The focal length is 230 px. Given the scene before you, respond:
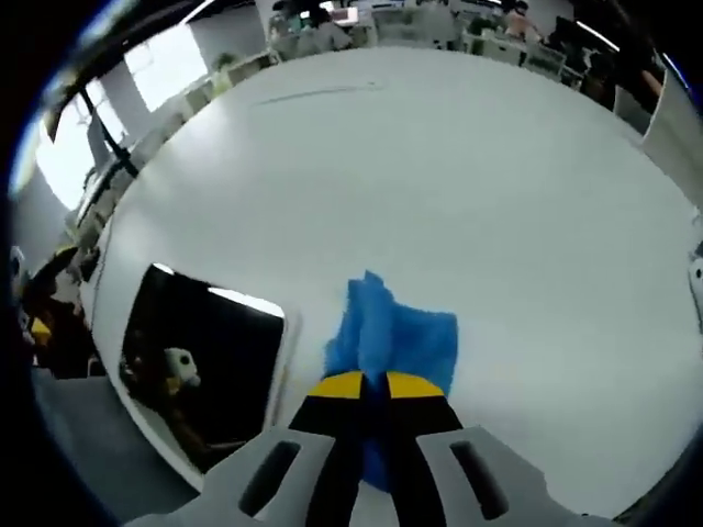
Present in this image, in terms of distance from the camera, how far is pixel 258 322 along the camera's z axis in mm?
144

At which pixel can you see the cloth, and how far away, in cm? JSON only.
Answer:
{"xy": [392, 344], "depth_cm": 11.1}

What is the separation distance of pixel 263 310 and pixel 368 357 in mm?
84

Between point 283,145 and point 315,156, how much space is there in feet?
0.215

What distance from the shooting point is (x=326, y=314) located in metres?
0.145

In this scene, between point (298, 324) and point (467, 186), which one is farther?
point (467, 186)

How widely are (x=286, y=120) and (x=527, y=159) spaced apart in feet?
1.130

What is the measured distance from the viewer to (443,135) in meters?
0.221

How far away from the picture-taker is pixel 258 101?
15.72 inches

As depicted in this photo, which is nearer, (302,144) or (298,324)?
(298,324)

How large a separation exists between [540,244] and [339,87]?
43.0cm

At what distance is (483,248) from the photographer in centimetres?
15.0

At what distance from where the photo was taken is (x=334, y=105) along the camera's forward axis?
0.972 feet

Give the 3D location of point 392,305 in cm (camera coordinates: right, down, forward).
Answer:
(1.6, 2.0, 12.2)

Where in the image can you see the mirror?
(202, 357)

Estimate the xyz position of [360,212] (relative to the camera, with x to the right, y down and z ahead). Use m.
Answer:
(-0.001, -0.044, 0.180)

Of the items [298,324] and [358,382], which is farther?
[298,324]

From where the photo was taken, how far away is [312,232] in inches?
6.99

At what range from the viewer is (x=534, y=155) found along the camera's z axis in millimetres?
195
